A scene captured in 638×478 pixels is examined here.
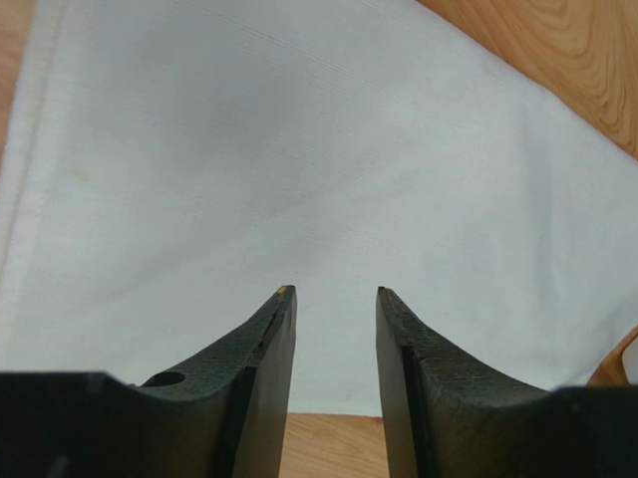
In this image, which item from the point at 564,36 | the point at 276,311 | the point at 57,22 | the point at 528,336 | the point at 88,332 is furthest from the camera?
the point at 528,336

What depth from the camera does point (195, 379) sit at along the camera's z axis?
0.238 feet

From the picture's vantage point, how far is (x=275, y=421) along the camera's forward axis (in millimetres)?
98

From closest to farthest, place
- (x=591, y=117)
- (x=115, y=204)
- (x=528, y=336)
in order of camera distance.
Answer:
1. (x=115, y=204)
2. (x=591, y=117)
3. (x=528, y=336)

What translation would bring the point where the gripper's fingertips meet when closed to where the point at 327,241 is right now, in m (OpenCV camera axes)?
(-0.001, -0.018, 0.088)

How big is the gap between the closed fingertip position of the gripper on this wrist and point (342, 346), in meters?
0.137

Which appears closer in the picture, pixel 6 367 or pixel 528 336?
pixel 6 367

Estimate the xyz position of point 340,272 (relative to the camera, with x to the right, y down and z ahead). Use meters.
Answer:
(0.013, 0.019, 0.249)

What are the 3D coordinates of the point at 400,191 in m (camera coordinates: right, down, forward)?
(0.046, -0.026, 0.239)

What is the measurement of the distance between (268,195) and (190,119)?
0.165 feet

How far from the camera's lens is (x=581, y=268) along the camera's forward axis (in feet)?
1.101

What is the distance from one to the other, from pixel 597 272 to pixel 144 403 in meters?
0.395

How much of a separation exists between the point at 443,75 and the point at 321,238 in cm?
10.6

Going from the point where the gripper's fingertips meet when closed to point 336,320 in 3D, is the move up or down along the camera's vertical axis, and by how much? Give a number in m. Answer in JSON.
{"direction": "down", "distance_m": 0.030}

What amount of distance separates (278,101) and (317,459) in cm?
26.1

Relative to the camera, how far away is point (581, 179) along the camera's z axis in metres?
0.289

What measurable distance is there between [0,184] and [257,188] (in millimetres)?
102

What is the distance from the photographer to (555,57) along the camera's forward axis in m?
0.237

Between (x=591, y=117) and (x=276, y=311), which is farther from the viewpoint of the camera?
(x=591, y=117)

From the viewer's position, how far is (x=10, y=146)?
167 mm

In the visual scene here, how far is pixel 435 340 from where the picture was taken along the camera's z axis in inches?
3.77

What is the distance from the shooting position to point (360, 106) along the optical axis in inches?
8.22

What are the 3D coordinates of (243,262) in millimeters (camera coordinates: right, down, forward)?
(-39, 12, 224)

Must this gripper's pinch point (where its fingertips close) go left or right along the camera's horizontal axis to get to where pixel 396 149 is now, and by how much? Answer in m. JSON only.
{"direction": "right", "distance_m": 0.035}

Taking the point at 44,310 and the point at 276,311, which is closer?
the point at 276,311

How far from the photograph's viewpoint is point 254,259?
8.89 inches

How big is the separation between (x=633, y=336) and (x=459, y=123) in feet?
1.146
